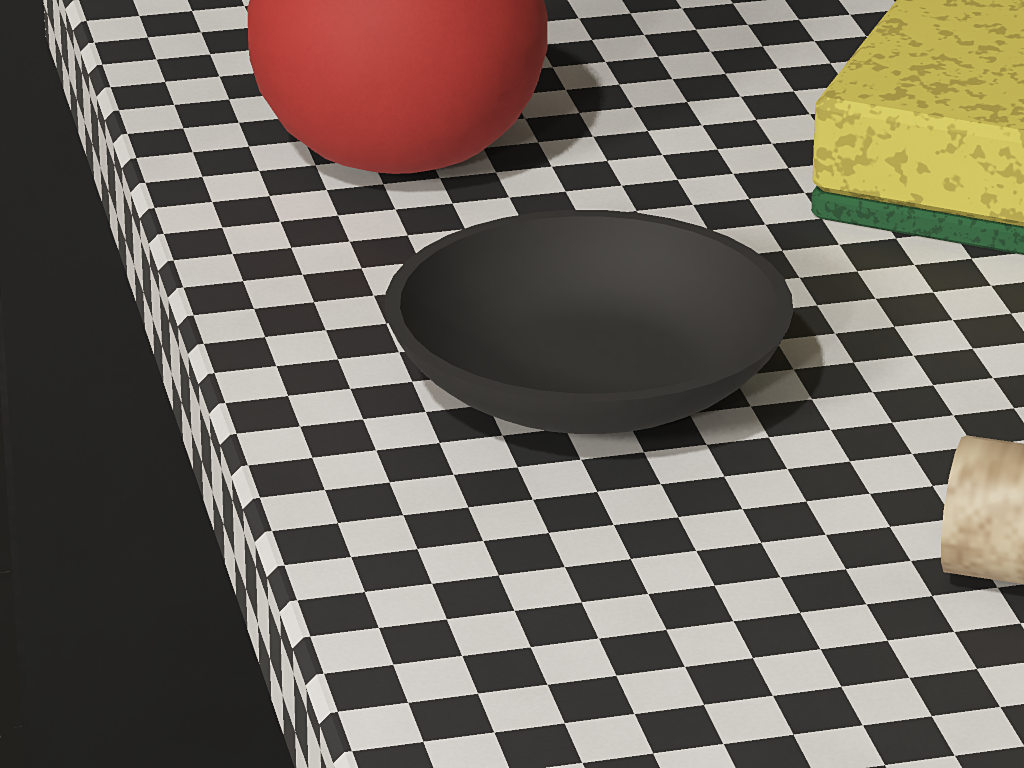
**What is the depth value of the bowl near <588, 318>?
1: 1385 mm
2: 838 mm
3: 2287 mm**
2

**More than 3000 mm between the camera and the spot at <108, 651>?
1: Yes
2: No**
2

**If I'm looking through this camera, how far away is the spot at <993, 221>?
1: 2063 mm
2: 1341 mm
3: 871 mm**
3

